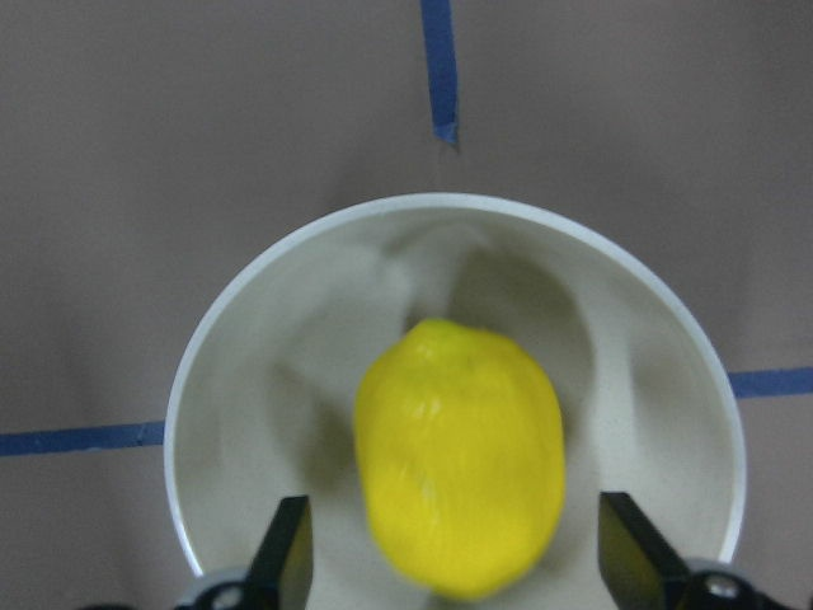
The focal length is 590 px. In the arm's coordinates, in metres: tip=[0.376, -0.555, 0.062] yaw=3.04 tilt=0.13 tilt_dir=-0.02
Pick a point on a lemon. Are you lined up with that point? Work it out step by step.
Lemon: pixel (460, 458)
Spot straight below the gripper: (454, 504)
Offset right in the picture ≈ 0.002 m
Offset up in the picture ≈ 0.013 m
Picture right, in the arm's axes = (cos(yaw), sin(yaw)) = (cos(3.04), sin(3.04)) = (-0.995, 0.101)
Picture up, in the arm's axes = (-sin(yaw), cos(yaw)) = (-0.101, -0.995)
Move = offset right × picture right + offset up × picture up = 0.002 × (-0.995, 0.101) + 0.013 × (-0.101, -0.995) = (-0.003, -0.013) m
Goal = tip + move = (0.376, -0.555) + (-0.003, -0.013) = (0.373, -0.568) m
Length of the move = √((-0.003)² + (-0.013)²) = 0.013 m
Lined up (within 0.02 m)? 0.013 < 0.02, so yes
